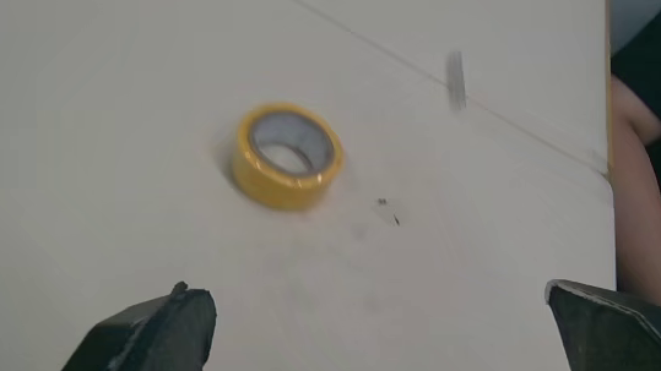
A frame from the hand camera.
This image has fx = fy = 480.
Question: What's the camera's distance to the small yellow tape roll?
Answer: 21.4 cm

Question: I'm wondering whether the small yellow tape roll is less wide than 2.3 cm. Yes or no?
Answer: no

